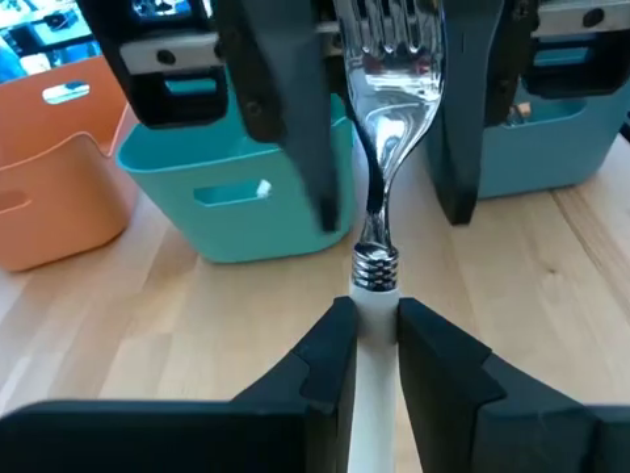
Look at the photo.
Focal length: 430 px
1. Of the two, the spot at (584, 337) and the spot at (625, 414), which one is farther back?
spot at (584, 337)
2. Of the two, the spot at (571, 343) and the spot at (34, 382), which one is farther back?
spot at (34, 382)
3. Of the two, the spot at (439, 434) and the spot at (316, 45), which one is farther back?
spot at (316, 45)
4. the depth at the spot at (278, 201) in mm?
327
5. What is the distance between the spot at (439, 434) and the spot at (316, 45), measured point to point in mm?
100
